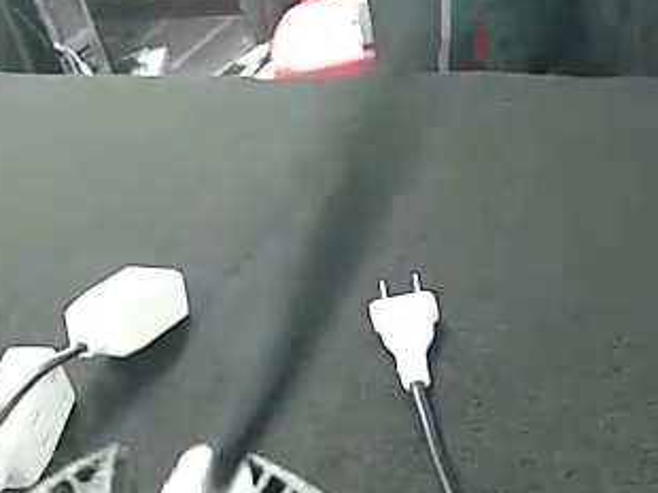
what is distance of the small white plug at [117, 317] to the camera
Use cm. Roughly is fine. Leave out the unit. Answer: 37
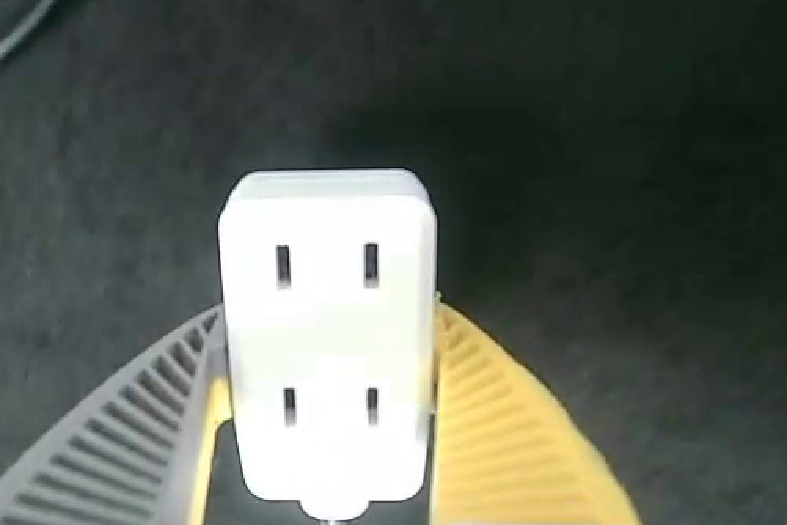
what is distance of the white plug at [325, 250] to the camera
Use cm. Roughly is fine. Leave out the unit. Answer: 10
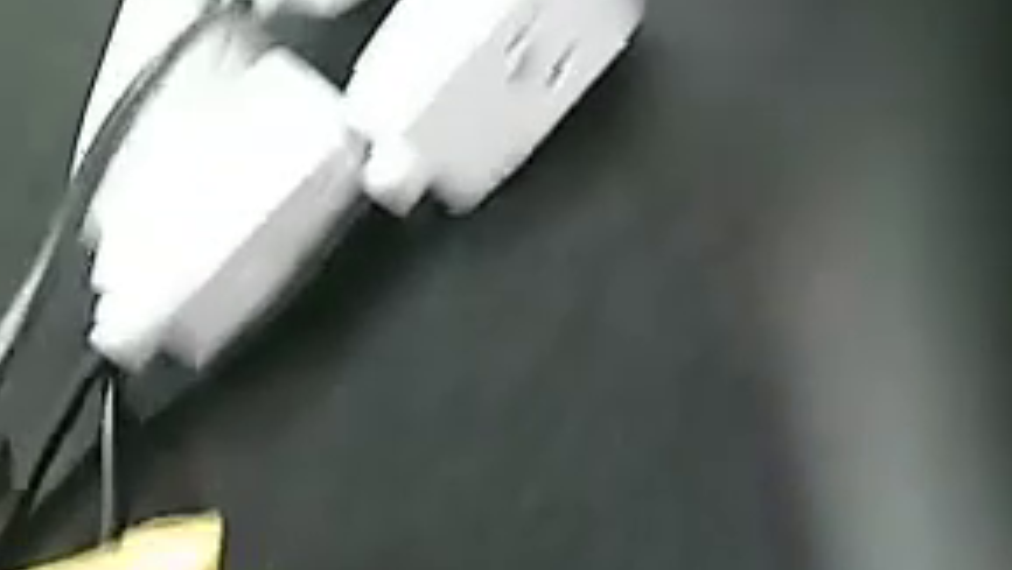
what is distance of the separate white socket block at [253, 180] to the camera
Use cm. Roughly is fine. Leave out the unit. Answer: 27
